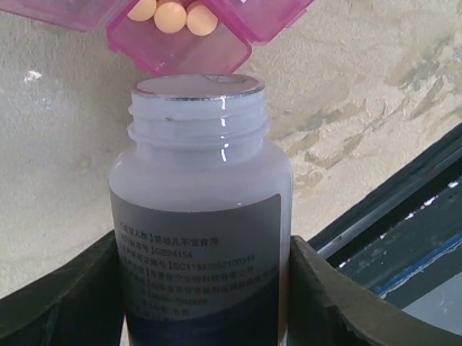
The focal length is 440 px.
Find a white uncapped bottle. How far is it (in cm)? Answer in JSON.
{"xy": [199, 227], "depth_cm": 10.1}
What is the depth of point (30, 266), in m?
0.205
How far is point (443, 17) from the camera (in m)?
0.175
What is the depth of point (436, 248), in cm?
30.1
